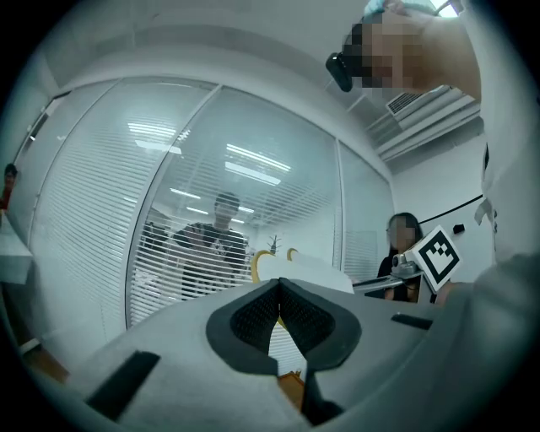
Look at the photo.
Operator: The spot at pixel (383, 147) or the spot at pixel (315, 223), which one's closer?
Robot: the spot at pixel (315, 223)
Operator: please estimate depth for the spot at pixel (184, 175)
Robot: roughly 492 mm
Operator: Give me the depth of the spot at pixel (166, 143).
Robot: roughly 469 mm
Operator: how far past the spot at pixel (159, 155) is the spot at pixel (310, 167), depth-wise
Robot: roughly 343 mm
Operator: Checking: how far is the spot at pixel (300, 148) from my camera right now?
Robot: roughly 797 mm
Operator: How far off is the spot at pixel (184, 175) from the spot at pixel (166, 143)?
Robot: roughly 213 mm
